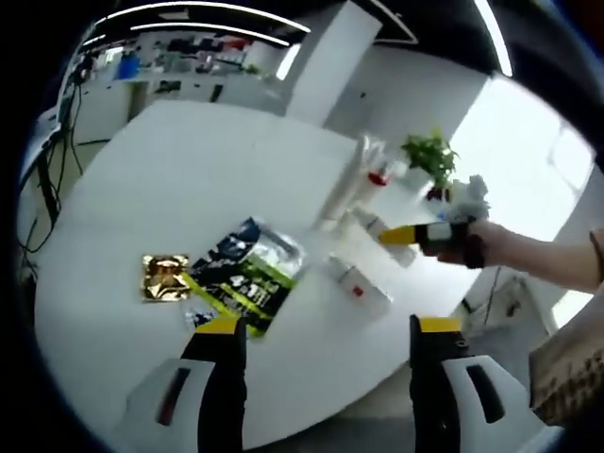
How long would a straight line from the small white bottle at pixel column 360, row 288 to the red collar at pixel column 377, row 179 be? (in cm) Approx. 17.8 cm.
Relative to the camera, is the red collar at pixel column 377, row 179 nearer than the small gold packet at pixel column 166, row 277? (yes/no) No.
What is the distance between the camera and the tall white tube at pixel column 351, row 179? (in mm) Approx. 296 mm.
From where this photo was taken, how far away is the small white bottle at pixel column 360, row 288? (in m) Approx. 0.273 m.
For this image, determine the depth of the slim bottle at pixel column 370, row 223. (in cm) Approx. 28.6 cm.
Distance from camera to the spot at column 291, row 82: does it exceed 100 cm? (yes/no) Yes.
